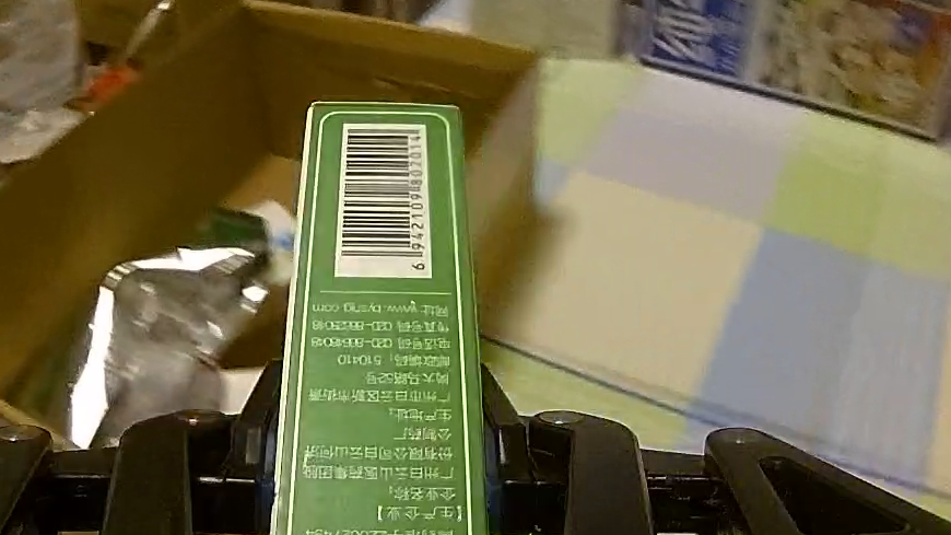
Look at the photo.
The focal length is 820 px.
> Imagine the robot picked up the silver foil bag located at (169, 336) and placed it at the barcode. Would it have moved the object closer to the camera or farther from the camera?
closer
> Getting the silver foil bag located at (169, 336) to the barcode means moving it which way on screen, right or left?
right
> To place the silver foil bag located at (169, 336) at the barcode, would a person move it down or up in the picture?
up
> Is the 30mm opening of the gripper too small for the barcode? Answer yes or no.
no
